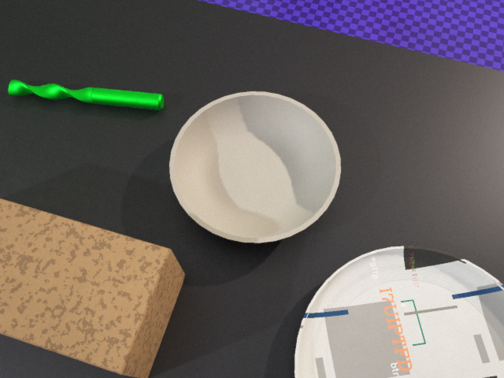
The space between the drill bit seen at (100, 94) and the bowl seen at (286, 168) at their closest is 3.5 centimeters.
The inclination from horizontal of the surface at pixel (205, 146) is 35°.
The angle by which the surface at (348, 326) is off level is 0°.
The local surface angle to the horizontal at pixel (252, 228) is 39°.
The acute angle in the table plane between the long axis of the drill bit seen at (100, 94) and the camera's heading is 83°.
